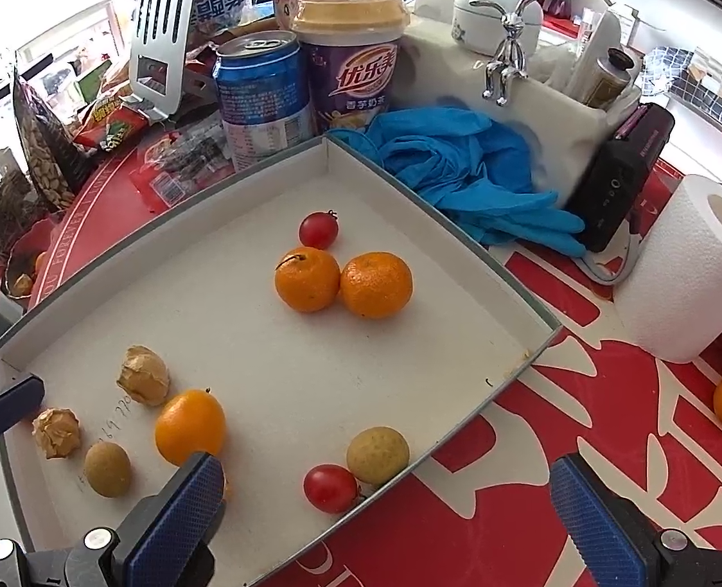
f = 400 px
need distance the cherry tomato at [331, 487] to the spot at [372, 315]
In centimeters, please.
About 8.9 cm
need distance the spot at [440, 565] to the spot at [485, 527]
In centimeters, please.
About 2.8 cm
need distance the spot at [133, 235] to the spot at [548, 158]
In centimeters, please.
About 27.3 cm
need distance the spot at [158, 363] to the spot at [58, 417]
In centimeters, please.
About 7.0 cm
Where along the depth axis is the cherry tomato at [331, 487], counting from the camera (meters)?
About 0.151 m
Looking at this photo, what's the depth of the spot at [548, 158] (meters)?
About 0.233 m
